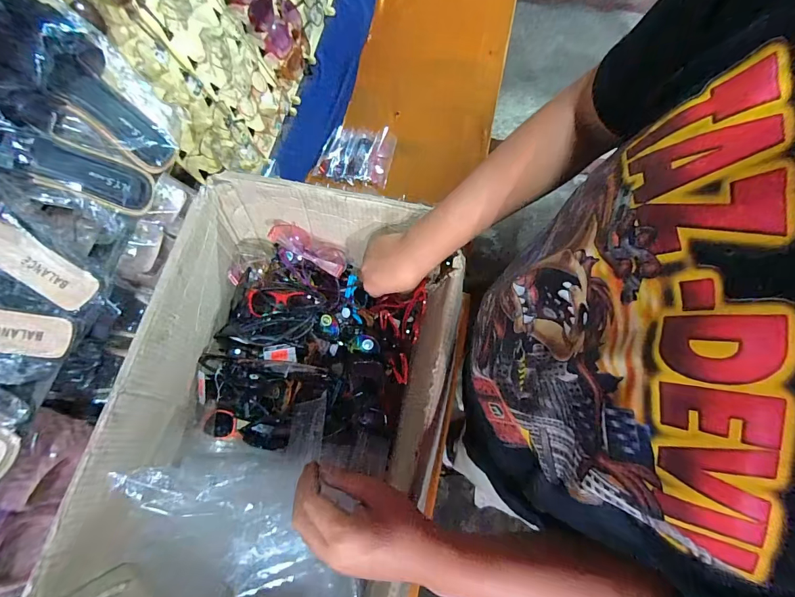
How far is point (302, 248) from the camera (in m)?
0.601
